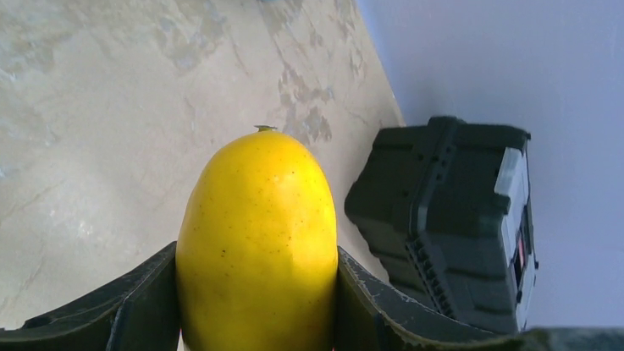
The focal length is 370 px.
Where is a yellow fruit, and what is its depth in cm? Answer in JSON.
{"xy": [257, 233], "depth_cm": 10.1}
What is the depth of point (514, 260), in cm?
51.6
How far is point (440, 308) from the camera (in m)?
0.614
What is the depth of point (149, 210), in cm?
31.7
